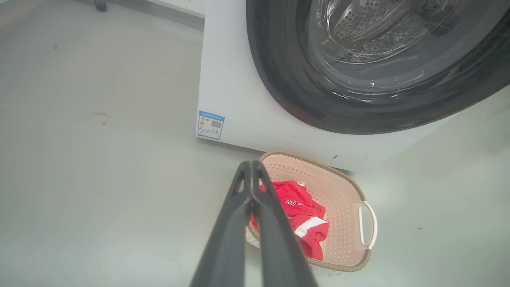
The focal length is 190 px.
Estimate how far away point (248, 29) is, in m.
0.311
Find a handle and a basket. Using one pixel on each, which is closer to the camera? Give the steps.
Handle: pixel (369, 245), depth: about 41.9 cm
Basket: pixel (335, 191), depth: about 55.7 cm
Depths: 41.9 < 55.7
Closer to the camera: handle
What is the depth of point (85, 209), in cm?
44.3
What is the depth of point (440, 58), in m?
0.340
